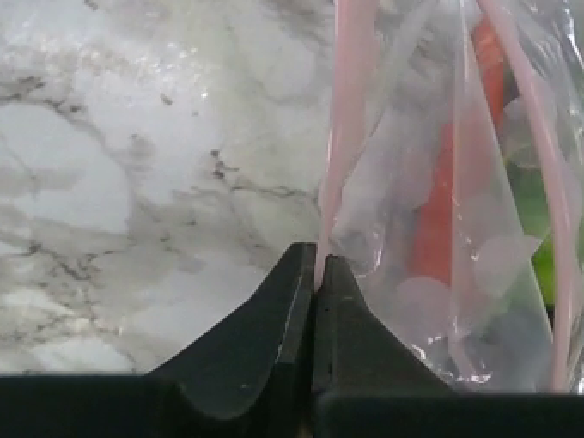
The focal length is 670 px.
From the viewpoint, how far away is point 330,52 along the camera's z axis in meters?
0.324

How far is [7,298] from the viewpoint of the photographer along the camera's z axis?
0.317m

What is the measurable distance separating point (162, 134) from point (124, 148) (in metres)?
0.018

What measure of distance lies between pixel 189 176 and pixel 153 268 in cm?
4.7

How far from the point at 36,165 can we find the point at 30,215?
0.90 inches

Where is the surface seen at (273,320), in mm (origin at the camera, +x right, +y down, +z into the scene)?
(-3, 15, 102)

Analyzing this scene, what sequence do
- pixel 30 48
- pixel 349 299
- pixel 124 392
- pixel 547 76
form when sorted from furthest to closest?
pixel 547 76, pixel 30 48, pixel 349 299, pixel 124 392

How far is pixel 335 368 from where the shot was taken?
0.275 ft

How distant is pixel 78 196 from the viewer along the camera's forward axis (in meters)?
0.316

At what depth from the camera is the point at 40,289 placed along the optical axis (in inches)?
12.53

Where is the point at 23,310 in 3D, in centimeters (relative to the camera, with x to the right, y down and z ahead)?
(-12.2, 4.1, 31.9)

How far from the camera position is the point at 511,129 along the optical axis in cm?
31.9

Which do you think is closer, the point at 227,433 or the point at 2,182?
the point at 227,433

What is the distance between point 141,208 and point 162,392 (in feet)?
0.946

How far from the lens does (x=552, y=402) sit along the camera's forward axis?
1.31 inches

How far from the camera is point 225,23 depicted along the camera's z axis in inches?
12.44

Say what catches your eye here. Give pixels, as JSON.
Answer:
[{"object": "zipper", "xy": [351, 24]}]

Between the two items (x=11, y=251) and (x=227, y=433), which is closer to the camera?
(x=227, y=433)
